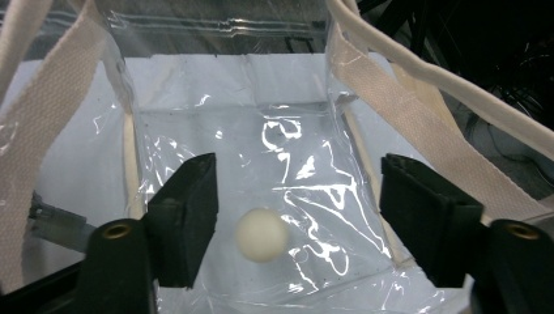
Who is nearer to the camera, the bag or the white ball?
In the depth comparison of the bag and the white ball, the closer one is the white ball.
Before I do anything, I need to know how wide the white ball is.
From the image, the width of the white ball is estimated at 48 millimeters.
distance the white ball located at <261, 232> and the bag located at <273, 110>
Between the white ball located at <261, 232> and the bag located at <273, 110>, the distance is 136 millimeters.
